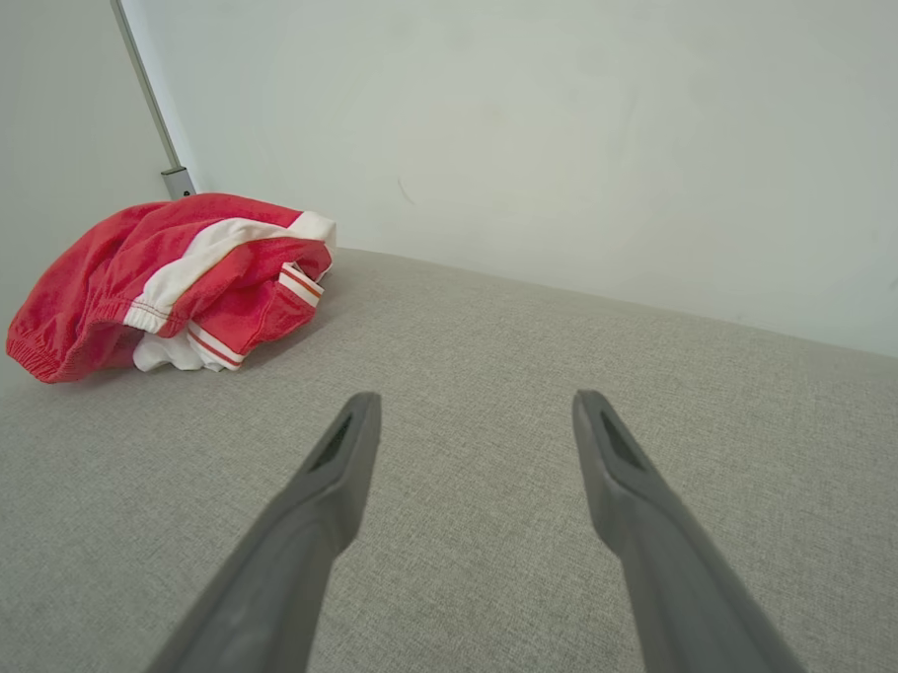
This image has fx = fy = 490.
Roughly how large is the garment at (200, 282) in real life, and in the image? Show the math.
Actual span ≈ 20.8 cm
Edge pixels: (29, 295), (323, 274)
Span in the image = √((323 - 29)² + (295 - 274)²) = 295 px
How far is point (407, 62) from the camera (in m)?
0.551
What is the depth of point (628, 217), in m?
0.506
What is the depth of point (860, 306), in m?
0.432
